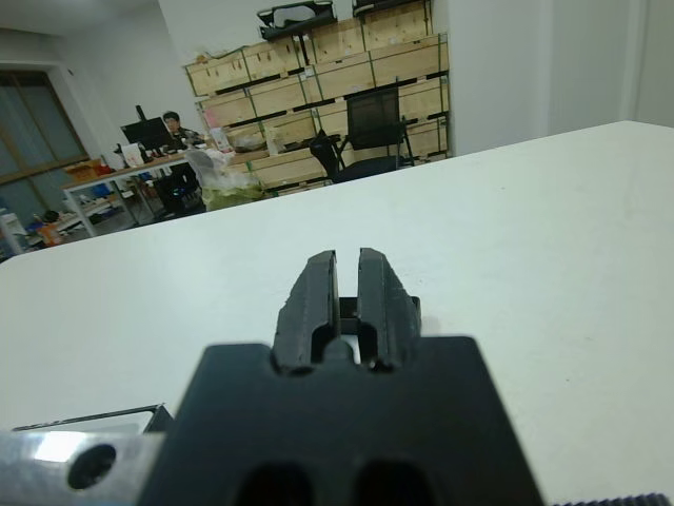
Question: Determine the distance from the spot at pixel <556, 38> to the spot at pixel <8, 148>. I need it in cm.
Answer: 508.4 cm

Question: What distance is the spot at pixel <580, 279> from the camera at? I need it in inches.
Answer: 8.7 in

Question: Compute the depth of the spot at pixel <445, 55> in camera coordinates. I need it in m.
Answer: 2.090 m

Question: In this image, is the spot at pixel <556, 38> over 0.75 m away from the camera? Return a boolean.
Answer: true

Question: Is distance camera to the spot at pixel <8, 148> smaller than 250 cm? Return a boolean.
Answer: false

